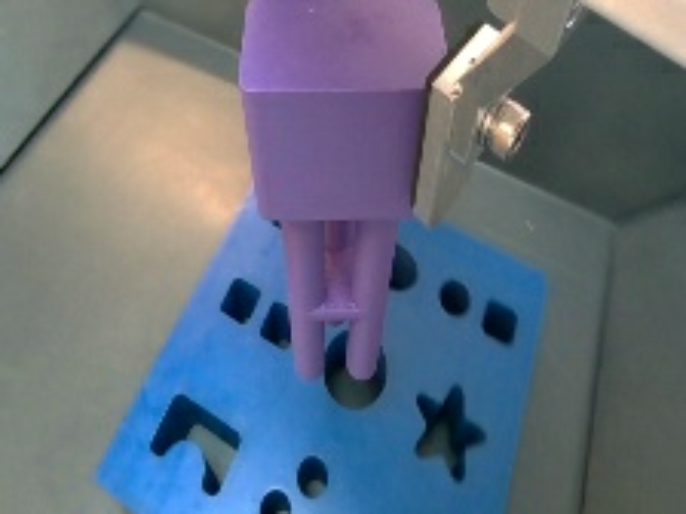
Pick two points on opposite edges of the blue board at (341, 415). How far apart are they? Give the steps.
True size ~ 23.7 cm
Opposite edges: (148, 378), (515, 449)
Size in pixels = sqrt((515 - 148)**2 + (449 - 378)**2) = 374 px
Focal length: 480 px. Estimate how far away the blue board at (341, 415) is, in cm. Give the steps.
Distance = focal length * true size / size in pixels = 480 * 23.7 / 374 = 30.4 cm
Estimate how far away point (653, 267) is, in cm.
35.3
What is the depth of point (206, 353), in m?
0.321
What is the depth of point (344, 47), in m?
0.121
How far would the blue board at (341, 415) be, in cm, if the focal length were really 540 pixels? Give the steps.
Distance = focal length * true size / size in pixels = 540 * 23.7 / 374 = 34.2 cm
